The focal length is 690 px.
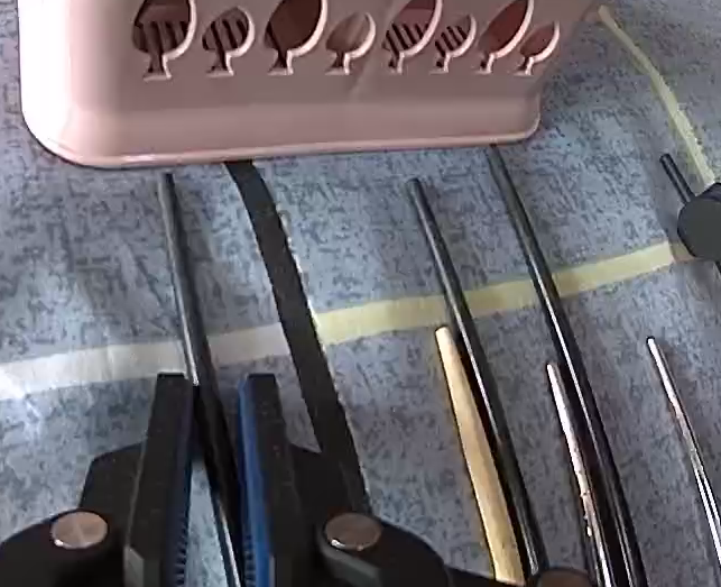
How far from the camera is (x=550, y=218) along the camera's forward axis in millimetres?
183

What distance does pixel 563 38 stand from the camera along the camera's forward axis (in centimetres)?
16.7

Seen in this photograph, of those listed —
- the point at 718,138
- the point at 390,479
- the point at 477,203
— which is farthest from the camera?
the point at 718,138

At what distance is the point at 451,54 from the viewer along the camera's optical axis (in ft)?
0.523

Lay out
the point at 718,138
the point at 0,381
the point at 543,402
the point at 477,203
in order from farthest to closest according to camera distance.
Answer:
the point at 718,138, the point at 477,203, the point at 543,402, the point at 0,381

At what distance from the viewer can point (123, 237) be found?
0.135m

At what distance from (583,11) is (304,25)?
75 mm

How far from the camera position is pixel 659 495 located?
0.155 meters

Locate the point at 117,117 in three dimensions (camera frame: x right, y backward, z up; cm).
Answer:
(-5.1, -13.7, 3.8)

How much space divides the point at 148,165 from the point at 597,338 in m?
0.117

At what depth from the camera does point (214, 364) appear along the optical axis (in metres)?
0.130

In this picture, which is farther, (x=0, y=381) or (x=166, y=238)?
(x=166, y=238)

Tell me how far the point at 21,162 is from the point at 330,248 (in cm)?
7.0

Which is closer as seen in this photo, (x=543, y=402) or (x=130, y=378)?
(x=130, y=378)

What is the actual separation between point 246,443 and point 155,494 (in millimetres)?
19

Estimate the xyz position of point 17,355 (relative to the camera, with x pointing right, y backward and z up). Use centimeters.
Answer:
(-6.2, -11.5, -1.2)

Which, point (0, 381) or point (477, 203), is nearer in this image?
point (0, 381)

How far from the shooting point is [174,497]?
0.085 meters

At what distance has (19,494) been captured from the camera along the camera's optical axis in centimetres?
10.5

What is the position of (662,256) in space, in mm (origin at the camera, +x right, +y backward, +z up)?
(91, -192, 9)

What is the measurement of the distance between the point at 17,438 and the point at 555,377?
0.116 metres

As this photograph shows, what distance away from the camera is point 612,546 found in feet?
0.466

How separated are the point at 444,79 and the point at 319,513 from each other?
115mm
